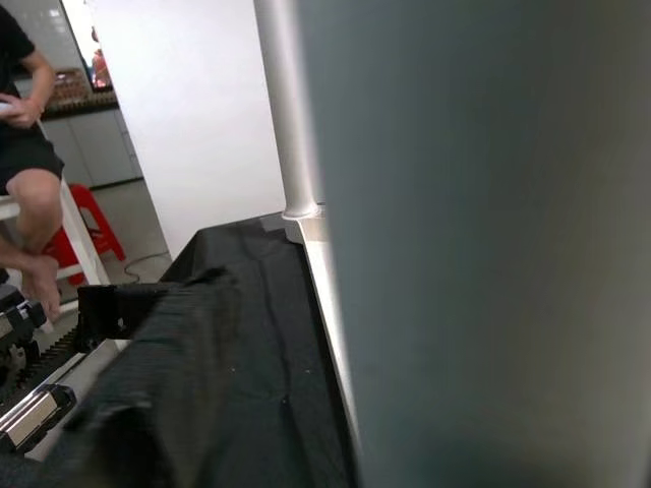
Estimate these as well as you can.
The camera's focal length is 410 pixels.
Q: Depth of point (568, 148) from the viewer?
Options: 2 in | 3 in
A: 2 in
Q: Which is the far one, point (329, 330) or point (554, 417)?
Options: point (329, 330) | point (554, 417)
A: point (329, 330)
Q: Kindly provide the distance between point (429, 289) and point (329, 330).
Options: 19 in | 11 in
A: 11 in
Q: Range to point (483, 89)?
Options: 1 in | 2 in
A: 2 in
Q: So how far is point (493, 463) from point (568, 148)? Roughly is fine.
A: 2 in
